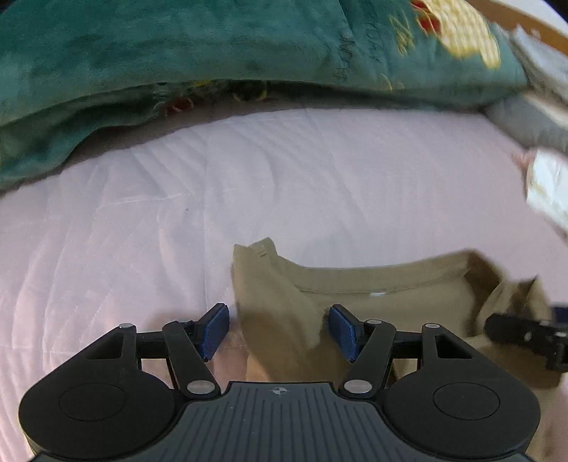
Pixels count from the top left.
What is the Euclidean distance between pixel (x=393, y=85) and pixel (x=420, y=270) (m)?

Roughly 0.296 m

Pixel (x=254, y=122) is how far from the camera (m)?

Roughly 0.305 m

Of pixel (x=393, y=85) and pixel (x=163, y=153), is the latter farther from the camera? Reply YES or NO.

NO

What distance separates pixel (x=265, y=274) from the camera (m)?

Roughly 0.153 m

